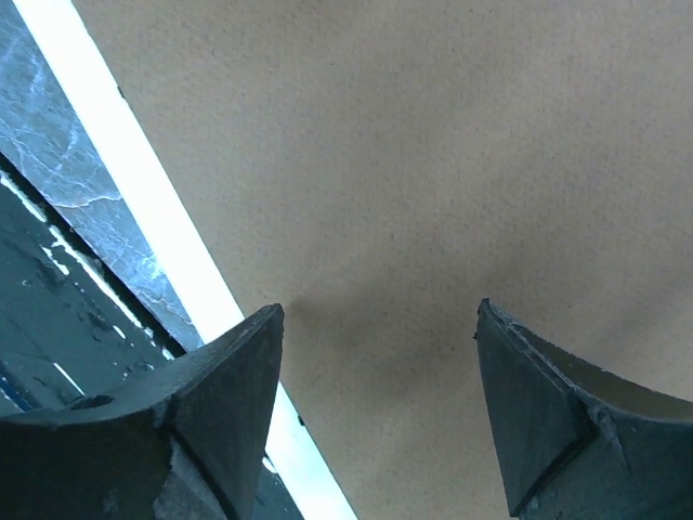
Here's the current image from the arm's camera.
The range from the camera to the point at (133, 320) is 7.8in.
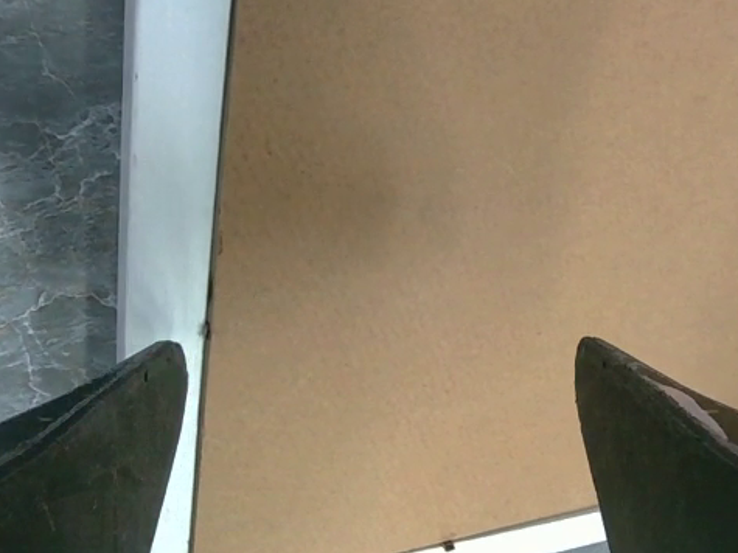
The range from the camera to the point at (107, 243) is 6.6in.
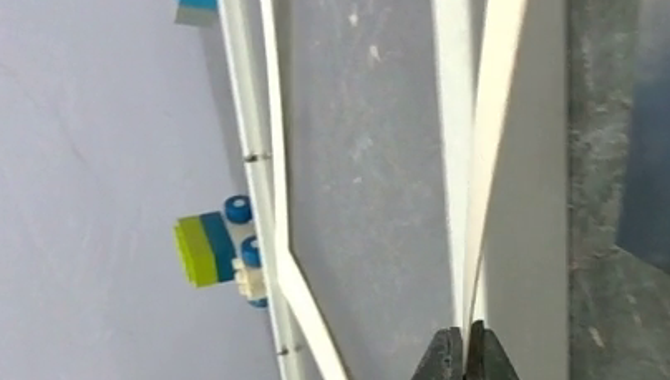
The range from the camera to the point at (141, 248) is 33.0in.
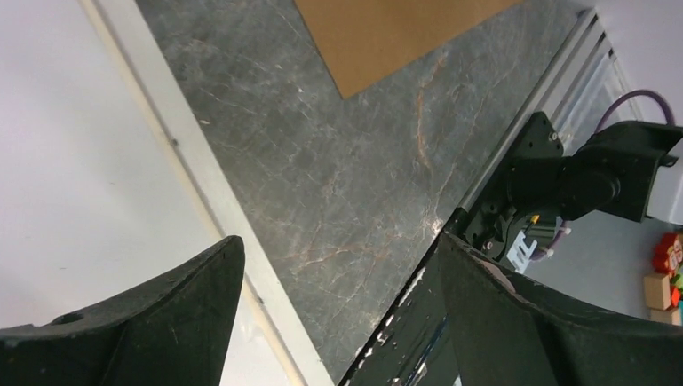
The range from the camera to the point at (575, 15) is 20.1in.
